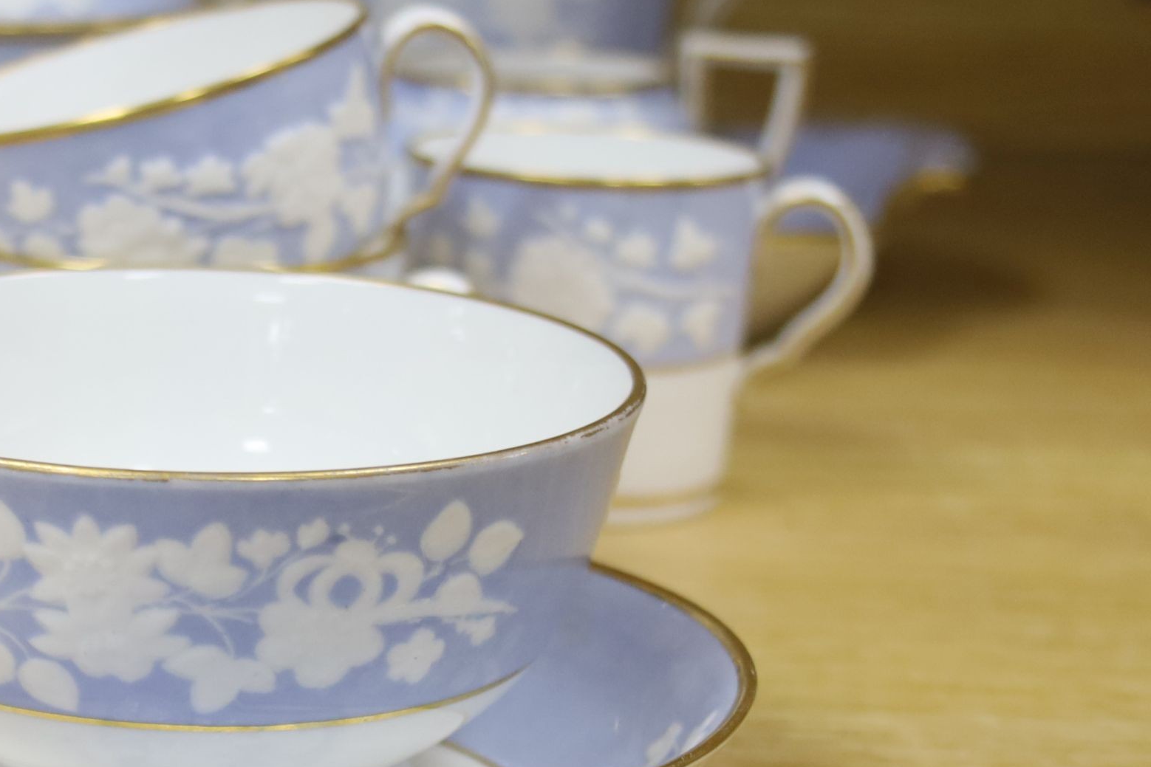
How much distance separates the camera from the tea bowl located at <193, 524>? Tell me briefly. From the viewpoint of this photo, the tea bowl located at <193, 524> is 38.0 cm away.
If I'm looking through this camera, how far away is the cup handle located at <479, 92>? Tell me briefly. The cup handle located at <479, 92> sits 58.1 cm from the camera.
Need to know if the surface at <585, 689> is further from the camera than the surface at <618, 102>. no
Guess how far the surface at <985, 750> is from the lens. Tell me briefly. From the viewpoint of this photo, the surface at <985, 750> is 48.7 cm away.
